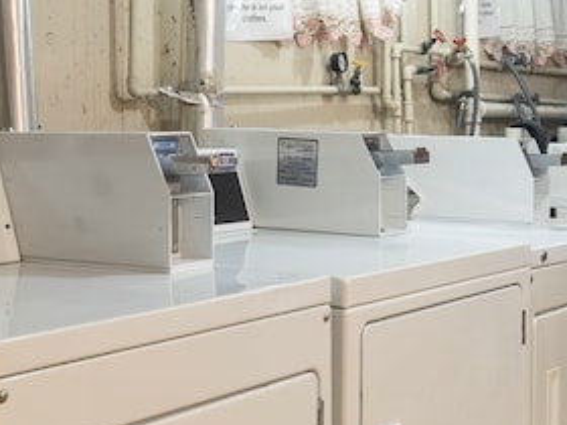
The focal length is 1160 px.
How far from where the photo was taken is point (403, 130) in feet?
13.4

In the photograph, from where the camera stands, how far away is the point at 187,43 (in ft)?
9.88

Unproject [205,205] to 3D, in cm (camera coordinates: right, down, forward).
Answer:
(-13, -1, 195)

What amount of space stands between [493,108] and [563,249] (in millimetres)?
2082

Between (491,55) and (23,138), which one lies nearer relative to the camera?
(23,138)

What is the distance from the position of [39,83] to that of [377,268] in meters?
1.10

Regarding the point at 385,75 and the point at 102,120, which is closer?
the point at 102,120

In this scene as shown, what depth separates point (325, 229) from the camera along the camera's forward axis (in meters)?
2.48

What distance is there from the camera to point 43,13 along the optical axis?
8.72 ft

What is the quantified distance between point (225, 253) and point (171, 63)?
1.08 metres

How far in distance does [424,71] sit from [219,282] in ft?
8.34

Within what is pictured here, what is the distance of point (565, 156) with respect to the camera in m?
3.89

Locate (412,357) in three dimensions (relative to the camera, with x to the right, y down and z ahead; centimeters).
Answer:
(21, 24, 197)

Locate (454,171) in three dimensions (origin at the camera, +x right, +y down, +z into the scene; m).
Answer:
(0.44, -0.11, 3.03)

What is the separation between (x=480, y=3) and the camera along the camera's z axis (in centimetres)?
447

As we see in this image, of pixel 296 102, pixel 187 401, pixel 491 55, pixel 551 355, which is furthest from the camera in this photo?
pixel 491 55

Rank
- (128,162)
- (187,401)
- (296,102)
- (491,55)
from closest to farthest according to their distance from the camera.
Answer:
1. (187,401)
2. (128,162)
3. (296,102)
4. (491,55)

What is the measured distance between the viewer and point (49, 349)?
1322 mm

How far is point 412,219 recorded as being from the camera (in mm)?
2942

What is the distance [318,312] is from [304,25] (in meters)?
1.91

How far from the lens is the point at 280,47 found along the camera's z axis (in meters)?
3.48

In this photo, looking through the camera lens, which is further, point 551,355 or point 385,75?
point 385,75

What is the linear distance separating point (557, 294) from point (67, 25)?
1.28 metres
